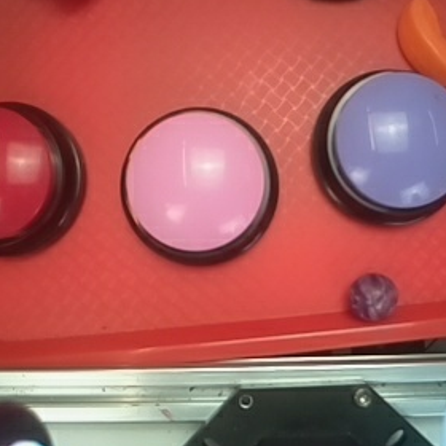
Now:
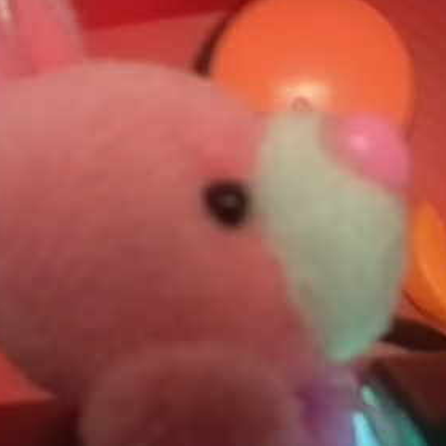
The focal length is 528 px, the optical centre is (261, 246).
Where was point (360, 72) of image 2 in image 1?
out of view
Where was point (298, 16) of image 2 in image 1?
out of view
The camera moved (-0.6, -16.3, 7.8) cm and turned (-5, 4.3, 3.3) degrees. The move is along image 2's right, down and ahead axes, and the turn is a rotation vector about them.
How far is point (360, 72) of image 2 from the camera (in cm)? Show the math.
In image 1: out of view, so can't triangulate
Depth ≈ 19.0 cm
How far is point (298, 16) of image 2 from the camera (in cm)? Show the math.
In image 1: out of view, so can't triangulate
Depth ≈ 18.6 cm
